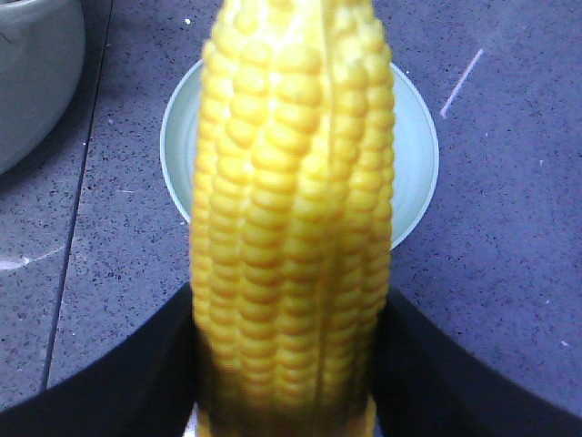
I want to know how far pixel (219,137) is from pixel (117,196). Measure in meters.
0.26m.
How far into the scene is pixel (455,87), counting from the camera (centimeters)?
38cm.
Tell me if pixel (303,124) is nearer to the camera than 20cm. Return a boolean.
True
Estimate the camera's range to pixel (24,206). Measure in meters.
0.31m.
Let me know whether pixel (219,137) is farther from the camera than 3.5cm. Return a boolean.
True
